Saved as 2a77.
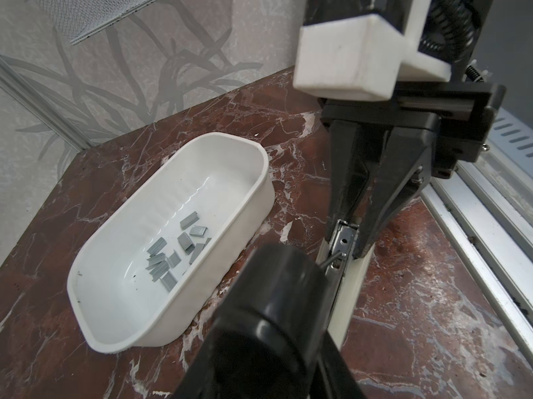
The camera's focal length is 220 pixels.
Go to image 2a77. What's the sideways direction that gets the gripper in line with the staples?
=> left
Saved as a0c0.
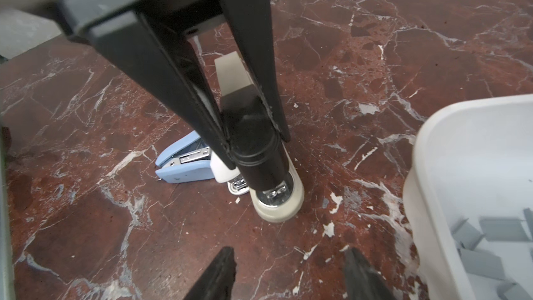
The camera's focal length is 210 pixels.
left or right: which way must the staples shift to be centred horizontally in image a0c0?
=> left
